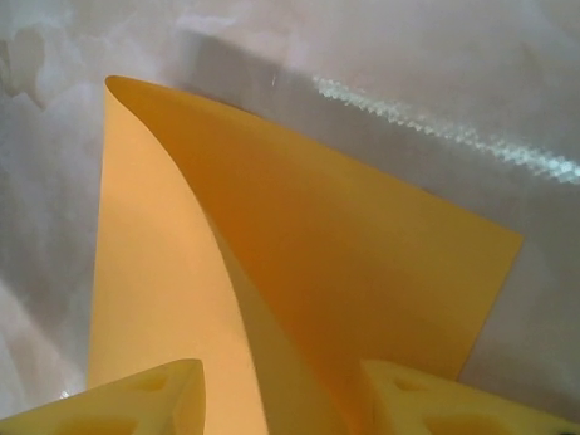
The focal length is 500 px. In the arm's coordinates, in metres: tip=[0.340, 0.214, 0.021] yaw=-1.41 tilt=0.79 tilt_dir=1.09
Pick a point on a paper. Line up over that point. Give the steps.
Paper: at (263, 257)
Going straight down, the gripper lands at: (304, 372)
Offset right in the picture ≈ -0.010 m
Offset up in the picture ≈ 0.023 m
Picture right, in the arm's axes = (cos(yaw), sin(yaw)) = (cos(-1.41), sin(-1.41)) = (0.160, -0.987)
Picture up, in the arm's axes = (-sin(yaw), cos(yaw)) = (0.987, 0.160)
Move = offset right × picture right + offset up × picture up = -0.010 × (0.160, -0.987) + 0.023 × (0.987, 0.160) = (0.021, 0.014) m
Goal = tip + move = (0.340, 0.214) + (0.021, 0.014) = (0.361, 0.228) m
Distance to move = √(0.021² + 0.014²) = 0.025 m
Lined up to begin with (within 0.02 m)? 0.025 ≥ 0.02, so no
